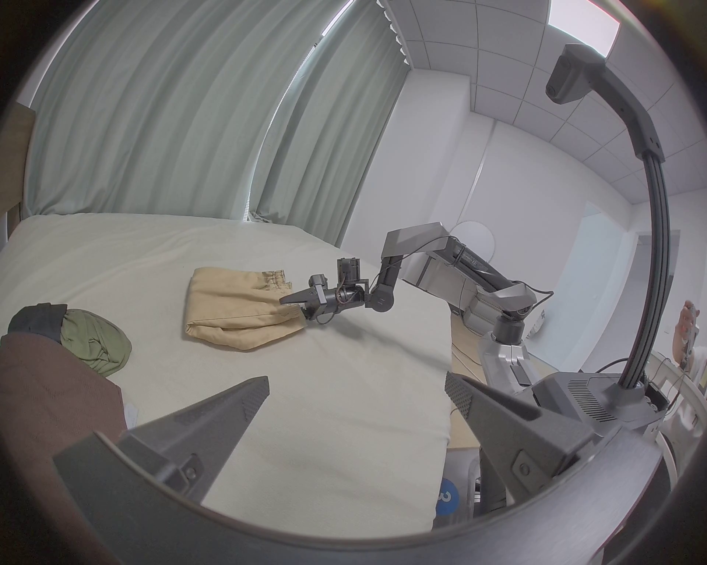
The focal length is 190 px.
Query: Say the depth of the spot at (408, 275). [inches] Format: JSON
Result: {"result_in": 106.4}
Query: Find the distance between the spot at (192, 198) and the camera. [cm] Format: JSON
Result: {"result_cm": 85.8}
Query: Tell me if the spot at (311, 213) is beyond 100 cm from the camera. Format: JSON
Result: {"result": true}
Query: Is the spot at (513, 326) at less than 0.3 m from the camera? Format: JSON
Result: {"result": false}
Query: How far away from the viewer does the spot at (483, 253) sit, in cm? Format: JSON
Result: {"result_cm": 230.6}
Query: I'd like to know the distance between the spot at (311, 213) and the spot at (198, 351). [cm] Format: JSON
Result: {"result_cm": 180.0}
